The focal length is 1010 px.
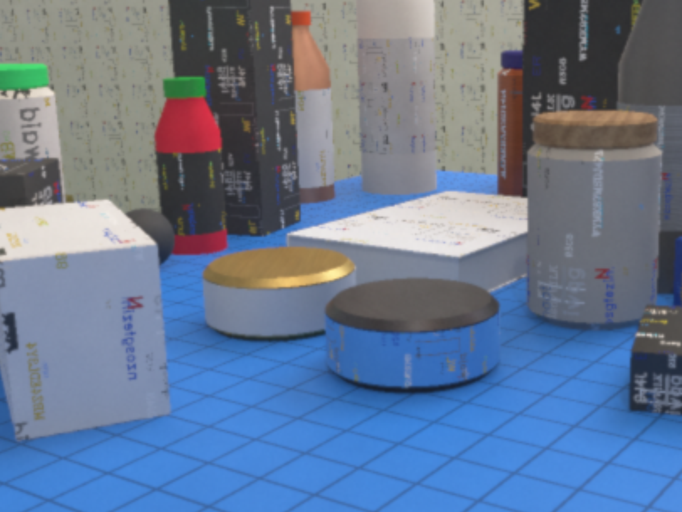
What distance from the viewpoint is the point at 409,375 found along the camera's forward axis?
17.95 inches

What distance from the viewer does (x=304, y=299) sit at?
1.774ft

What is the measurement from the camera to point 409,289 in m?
0.506

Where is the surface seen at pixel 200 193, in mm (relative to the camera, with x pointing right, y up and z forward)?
(-102, 45, 754)

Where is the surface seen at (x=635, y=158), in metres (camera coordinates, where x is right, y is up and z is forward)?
(0.154, 0.051, 0.518)

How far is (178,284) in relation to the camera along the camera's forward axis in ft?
2.223

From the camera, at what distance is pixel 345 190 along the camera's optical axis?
3.384ft

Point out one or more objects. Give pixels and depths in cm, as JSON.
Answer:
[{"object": "bottle", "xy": [674, 78], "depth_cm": 57.7}, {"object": "can", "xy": [274, 292], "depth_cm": 53.7}]

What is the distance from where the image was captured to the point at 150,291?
1.432 feet

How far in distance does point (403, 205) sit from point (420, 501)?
1.395 ft

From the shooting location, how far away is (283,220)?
2.774 feet

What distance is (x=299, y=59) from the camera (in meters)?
0.938
